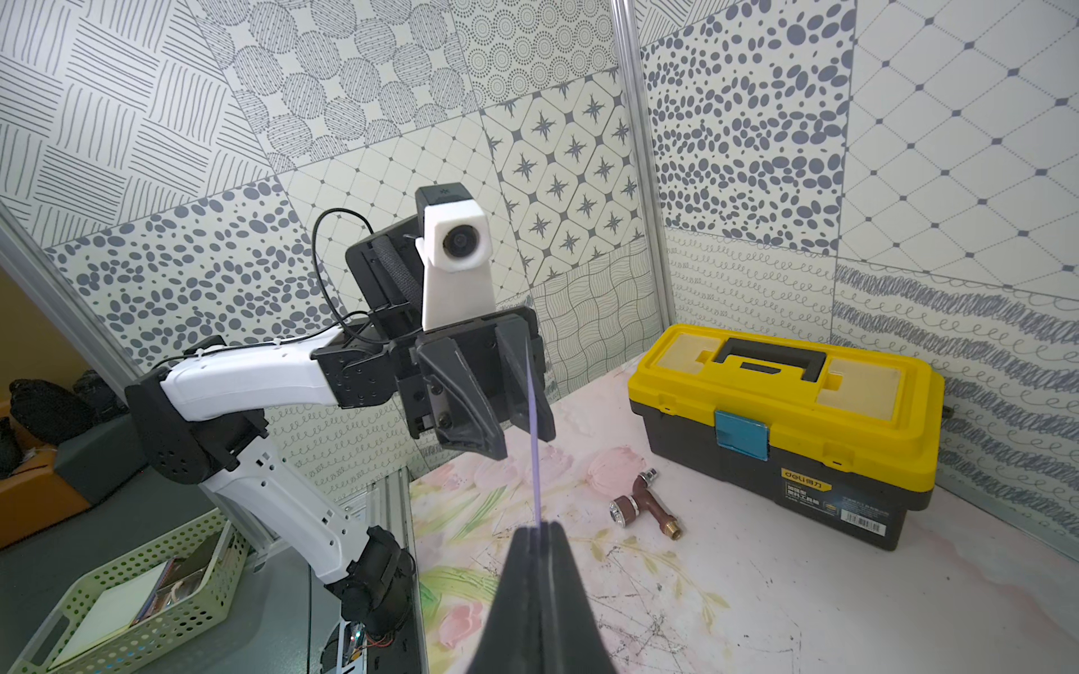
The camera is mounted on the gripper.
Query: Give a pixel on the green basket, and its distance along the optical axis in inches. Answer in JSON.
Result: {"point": [116, 602], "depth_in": 27.7}
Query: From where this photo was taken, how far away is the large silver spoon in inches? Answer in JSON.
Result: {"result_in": null}
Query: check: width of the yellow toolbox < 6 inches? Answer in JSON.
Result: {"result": false}
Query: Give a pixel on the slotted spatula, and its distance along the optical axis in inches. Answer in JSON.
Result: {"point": null, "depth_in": null}
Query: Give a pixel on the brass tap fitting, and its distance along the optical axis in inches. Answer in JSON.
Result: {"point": [642, 509], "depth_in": 23.6}
